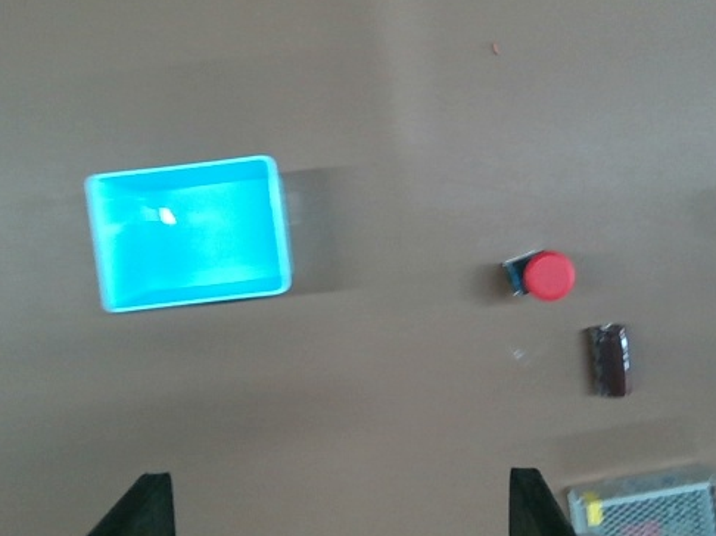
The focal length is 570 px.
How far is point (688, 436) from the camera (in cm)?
52.7
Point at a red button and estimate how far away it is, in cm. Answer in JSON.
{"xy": [550, 270], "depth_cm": 43.8}
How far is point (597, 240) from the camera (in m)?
0.515
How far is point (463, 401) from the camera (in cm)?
52.2
